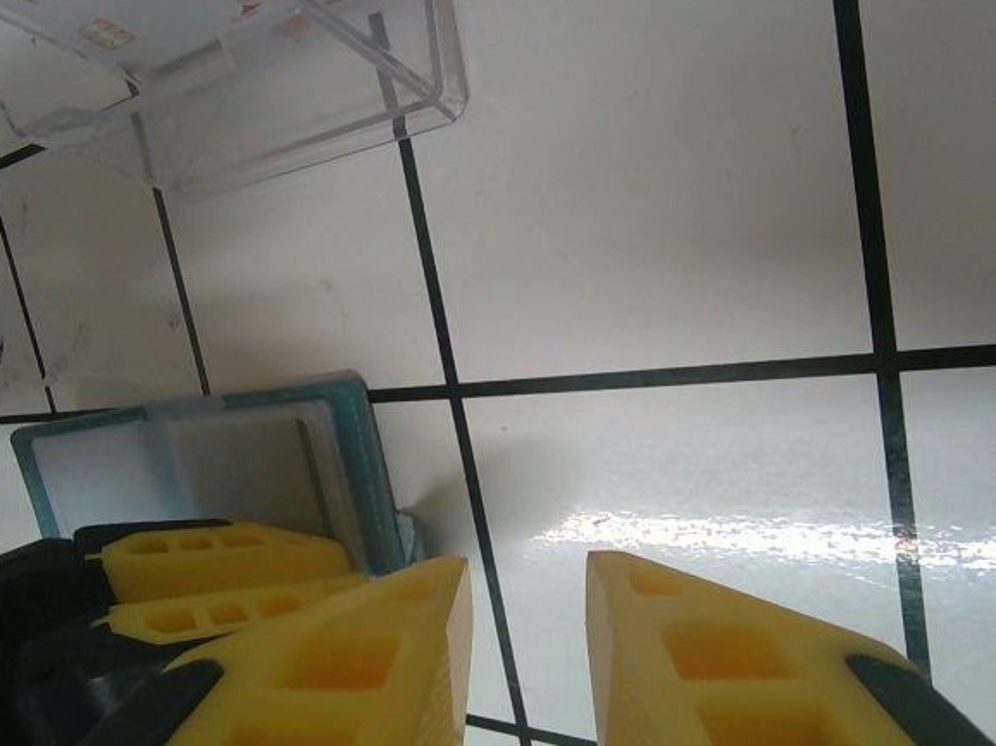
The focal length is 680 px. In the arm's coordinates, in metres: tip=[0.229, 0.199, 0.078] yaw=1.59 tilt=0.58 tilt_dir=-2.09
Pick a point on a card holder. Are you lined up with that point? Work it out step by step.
Card holder: at (354, 436)
Spot straight below the gripper: (675, 442)
Gap right in the image ~ -0.089 m
Gap up in the image ~ -0.009 m
Image right, in the arm's axes = (cos(yaw), sin(yaw)) = (cos(1.59), sin(1.59)) = (-0.019, 1.000)
Image up, in the arm's axes = (-sin(yaw), cos(yaw)) = (-1.000, -0.019)
Move = gap right * image right + gap up * image up = -0.089 * (-0.019, 1.000) + (-0.009) * (-1.000, -0.019) = (0.011, -0.089) m
New position = tip + move = (0.229, 0.199) + (0.011, -0.089) = (0.240, 0.110) m
Distance to move = sqrt(0.011**2 + (-0.089)**2) = 0.090 m
Lined up (within 0.02 m)? 0.090 >= 0.02, so no
